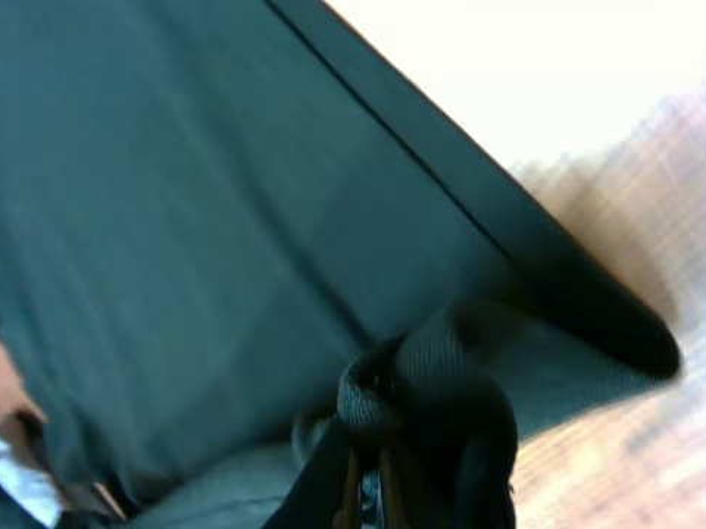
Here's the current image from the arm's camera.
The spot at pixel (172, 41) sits seven inches from the camera.
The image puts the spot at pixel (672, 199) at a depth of four inches.
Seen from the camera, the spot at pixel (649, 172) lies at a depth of four inches.
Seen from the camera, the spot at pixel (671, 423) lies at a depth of five inches.
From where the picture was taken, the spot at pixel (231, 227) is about eight inches away.
